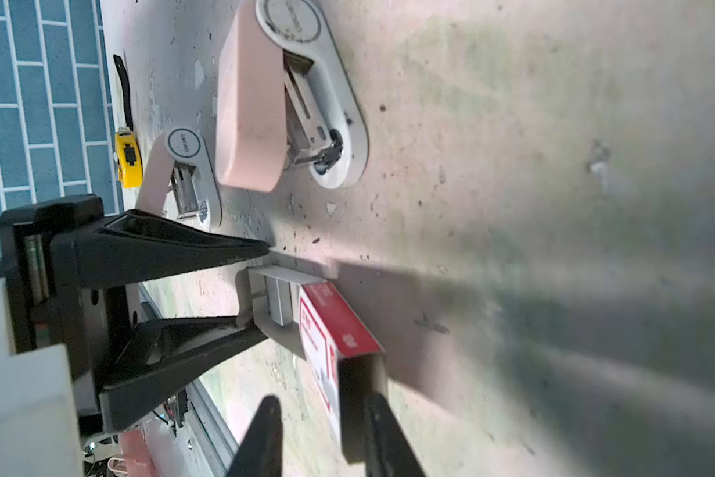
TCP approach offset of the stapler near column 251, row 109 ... 0.049 m
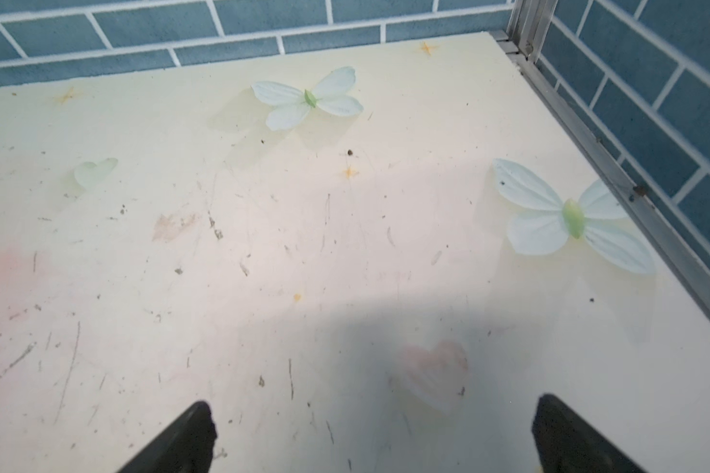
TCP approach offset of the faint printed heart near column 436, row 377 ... 0.054 m
